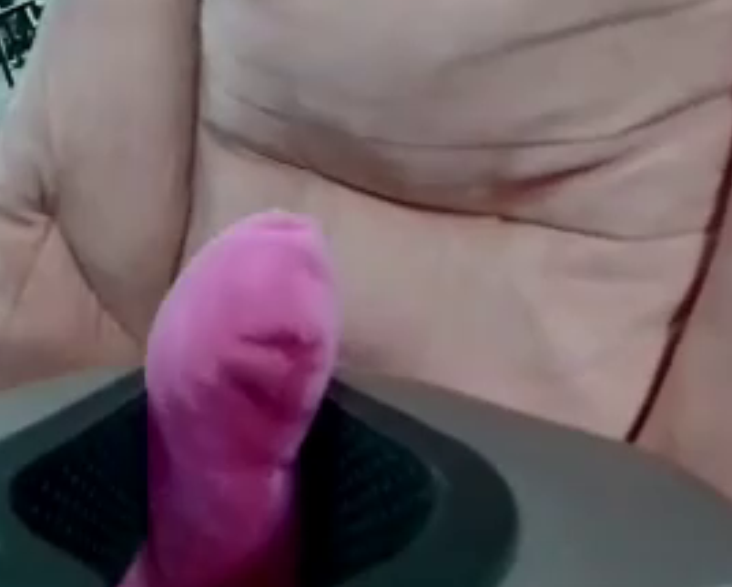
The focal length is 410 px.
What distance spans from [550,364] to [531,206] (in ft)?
0.278

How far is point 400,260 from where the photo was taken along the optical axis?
0.280m

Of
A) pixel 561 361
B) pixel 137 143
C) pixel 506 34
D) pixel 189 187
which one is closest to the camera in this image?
pixel 506 34

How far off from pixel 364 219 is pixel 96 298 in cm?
23.5

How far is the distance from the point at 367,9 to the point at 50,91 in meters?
0.249

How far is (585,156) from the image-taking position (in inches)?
7.72

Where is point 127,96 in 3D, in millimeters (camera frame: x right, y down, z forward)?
(-177, -144, 248)

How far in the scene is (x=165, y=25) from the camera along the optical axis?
0.242m

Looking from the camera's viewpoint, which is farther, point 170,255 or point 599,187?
point 170,255

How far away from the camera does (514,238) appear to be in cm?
24.4

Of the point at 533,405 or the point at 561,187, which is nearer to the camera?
the point at 561,187

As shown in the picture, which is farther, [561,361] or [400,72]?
[561,361]

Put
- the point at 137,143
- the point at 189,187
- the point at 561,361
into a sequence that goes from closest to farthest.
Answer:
the point at 561,361, the point at 137,143, the point at 189,187

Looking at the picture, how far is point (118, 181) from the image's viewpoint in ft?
0.884

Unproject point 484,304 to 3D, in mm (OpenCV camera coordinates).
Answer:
(70, 8, 256)

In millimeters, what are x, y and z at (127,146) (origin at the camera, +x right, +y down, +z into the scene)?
(-180, -107, 262)

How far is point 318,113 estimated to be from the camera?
236 mm

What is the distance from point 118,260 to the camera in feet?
0.969

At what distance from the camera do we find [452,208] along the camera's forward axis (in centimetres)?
25.8

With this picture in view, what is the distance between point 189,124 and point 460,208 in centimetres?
21.7

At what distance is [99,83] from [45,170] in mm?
84

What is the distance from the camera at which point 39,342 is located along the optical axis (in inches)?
10.62

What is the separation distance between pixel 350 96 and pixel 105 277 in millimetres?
246
